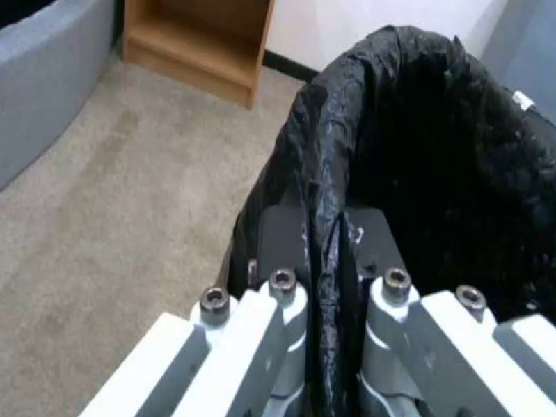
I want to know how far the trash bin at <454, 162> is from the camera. 232 millimeters.
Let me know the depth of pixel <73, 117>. 769 millimeters.
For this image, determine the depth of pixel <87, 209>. 640 millimeters.
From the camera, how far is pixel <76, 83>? 753 millimeters.
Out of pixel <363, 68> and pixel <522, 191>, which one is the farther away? Pixel <522, 191>.
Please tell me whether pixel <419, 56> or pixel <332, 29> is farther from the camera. Pixel <332, 29>.
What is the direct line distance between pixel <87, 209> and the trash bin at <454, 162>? 627 millimeters.
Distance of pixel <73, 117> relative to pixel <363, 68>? 794 millimeters.
